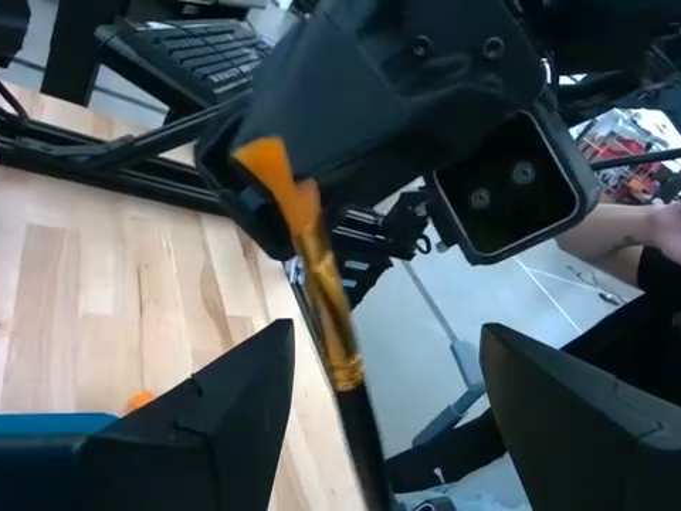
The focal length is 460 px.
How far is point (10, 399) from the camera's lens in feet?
0.989

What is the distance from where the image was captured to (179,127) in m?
0.502

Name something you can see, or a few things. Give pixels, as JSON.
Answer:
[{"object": "black handle", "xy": [365, 454]}]

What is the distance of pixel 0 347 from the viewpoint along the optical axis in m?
0.324

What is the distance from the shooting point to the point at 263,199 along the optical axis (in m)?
0.189

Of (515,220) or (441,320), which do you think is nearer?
(515,220)

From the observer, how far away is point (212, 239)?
1.801ft

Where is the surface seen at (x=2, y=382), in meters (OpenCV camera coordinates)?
(-0.226, 0.085, 0.307)

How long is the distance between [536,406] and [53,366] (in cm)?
35.4

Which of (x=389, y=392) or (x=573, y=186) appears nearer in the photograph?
(x=573, y=186)

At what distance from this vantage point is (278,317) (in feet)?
1.663

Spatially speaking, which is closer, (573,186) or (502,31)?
(502,31)

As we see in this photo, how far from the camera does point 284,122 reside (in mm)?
89

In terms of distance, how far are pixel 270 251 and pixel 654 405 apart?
152 millimetres

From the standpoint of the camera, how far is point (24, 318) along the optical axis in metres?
0.349

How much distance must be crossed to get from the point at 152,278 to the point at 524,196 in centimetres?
38.4

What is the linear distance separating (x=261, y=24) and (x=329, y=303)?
1223 millimetres

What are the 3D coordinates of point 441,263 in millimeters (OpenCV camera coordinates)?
(677, 53, 3055)
